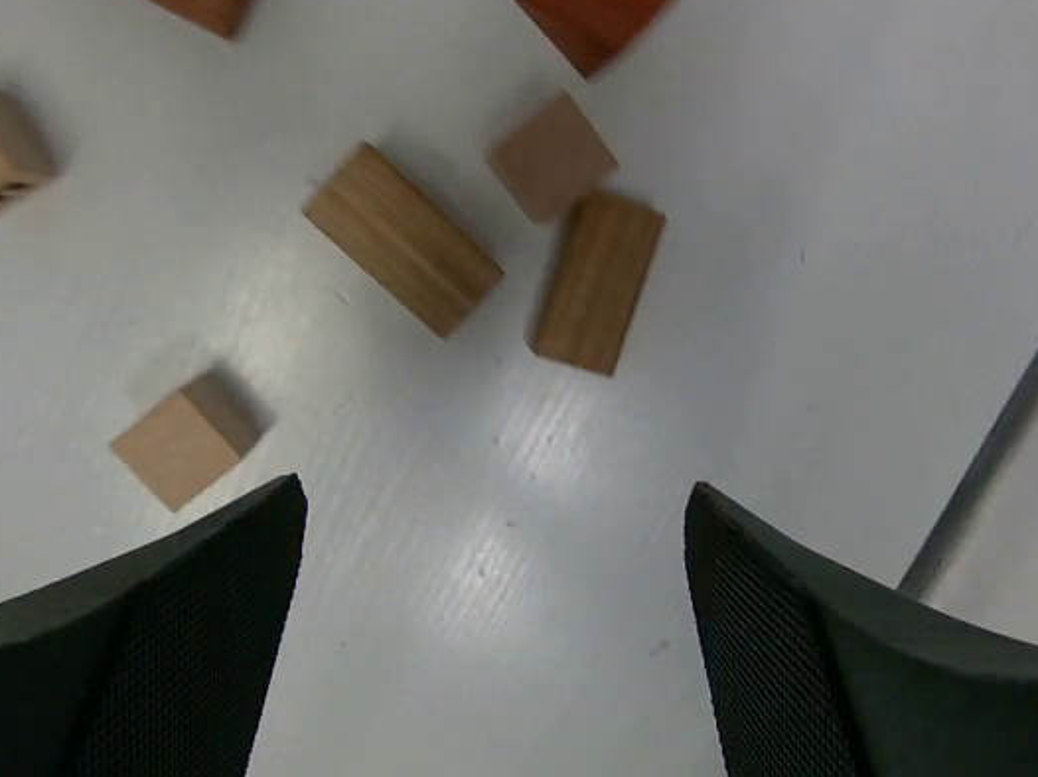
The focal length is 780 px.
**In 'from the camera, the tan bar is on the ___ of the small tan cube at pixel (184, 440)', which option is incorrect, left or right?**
left

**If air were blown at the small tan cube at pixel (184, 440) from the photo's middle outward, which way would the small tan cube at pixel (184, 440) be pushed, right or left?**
left

